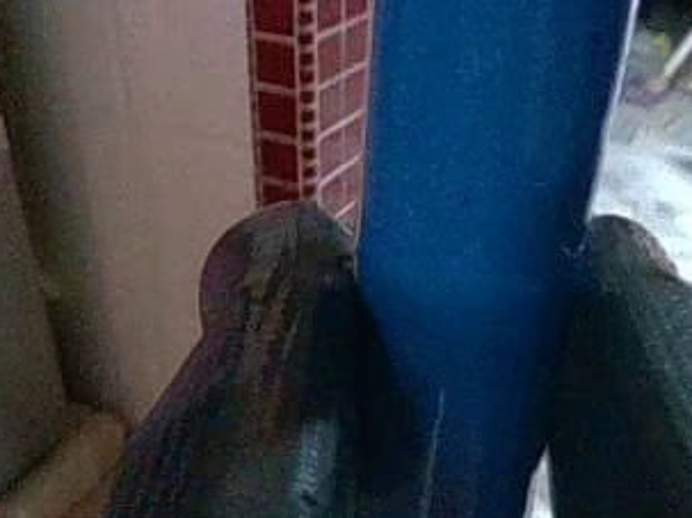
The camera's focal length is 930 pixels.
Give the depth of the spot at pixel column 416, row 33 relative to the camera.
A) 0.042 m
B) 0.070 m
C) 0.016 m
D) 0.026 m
B
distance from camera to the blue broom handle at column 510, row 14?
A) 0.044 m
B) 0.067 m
B
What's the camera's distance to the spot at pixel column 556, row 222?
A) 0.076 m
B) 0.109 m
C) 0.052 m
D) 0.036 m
A
